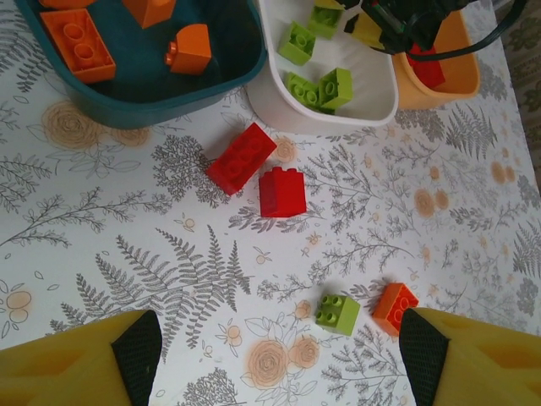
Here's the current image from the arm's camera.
If a tape measure were stretched from the orange lego at column 188, row 57 to the light green lego at column 297, row 42, which way would it unroll in the image, right or left? Right.
If the image were rotated 180 degrees, which side of the orange lego at column 188, row 57 would the light green lego at column 297, row 42 be on, right or left? Left.
